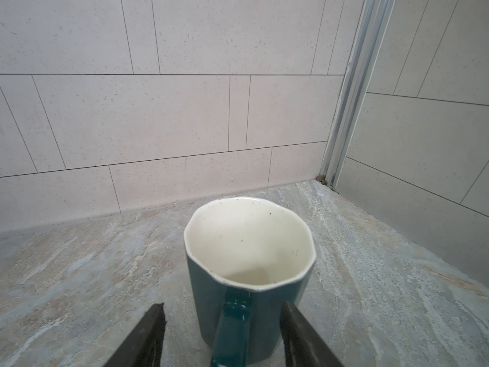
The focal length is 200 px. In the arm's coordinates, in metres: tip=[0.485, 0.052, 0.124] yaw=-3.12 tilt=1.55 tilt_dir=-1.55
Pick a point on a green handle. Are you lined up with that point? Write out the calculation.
Green handle: pixel (233, 331)
Going straight down, the gripper lands at: (219, 328)
Error right in the picture ~ 0.007 m
Error up in the picture ~ -0.002 m
Picture right, in the arm's axes = (cos(yaw), sin(yaw)) = (cos(-3.12), sin(-3.12)) = (-1.000, -0.022)
Picture up, in the arm's axes = (-sin(yaw), cos(yaw)) = (0.022, -1.000)
Move = error right * picture right + error up * picture up = 0.007 * (-1.000, -0.022) + (-0.002) * (0.022, -1.000) = (-0.007, 0.002) m
Goal = tip + move = (0.485, 0.052) + (-0.007, 0.002) = (0.478, 0.054) m
Length of the move = sqrt((-0.007)**2 + 0.002**2) = 0.007 m
Lined up (within 0.02 m)? 0.007 < 0.02, so yes
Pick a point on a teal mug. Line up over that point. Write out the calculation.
Teal mug: pixel (249, 241)
Going straight down, the gripper lands at: (219, 328)
Error right in the picture ~ 0.026 m
Error up in the picture ~ 0.079 m
Picture right, in the arm's axes = (cos(yaw), sin(yaw)) = (cos(-3.12), sin(-3.12)) = (-1.000, -0.022)
Picture up, in the arm's axes = (-sin(yaw), cos(yaw)) = (0.022, -1.000)
Move = error right * picture right + error up * picture up = 0.026 * (-1.000, -0.022) + 0.079 * (0.022, -1.000) = (-0.024, -0.080) m
Goal = tip + move = (0.485, 0.052) + (-0.024, -0.080) = (0.461, -0.028) m
Length of the move = sqrt((-0.024)**2 + (-0.080)**2) = 0.084 m
Lined up already (within 0.02 m)? 0.084 >= 0.02, so no
